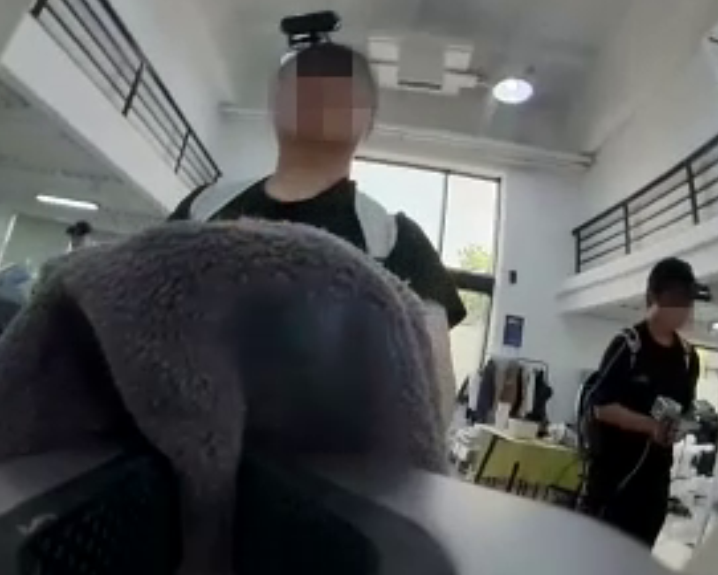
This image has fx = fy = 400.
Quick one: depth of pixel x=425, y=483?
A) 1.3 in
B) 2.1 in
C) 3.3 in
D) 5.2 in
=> C
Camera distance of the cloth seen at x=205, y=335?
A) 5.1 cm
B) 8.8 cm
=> B
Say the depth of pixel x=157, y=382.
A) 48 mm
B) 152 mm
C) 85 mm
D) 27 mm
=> C
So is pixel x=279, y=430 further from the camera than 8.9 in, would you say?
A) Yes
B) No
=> B
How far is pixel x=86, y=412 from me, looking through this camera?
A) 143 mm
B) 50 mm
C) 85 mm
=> C
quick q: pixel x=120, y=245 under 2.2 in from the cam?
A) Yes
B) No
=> B
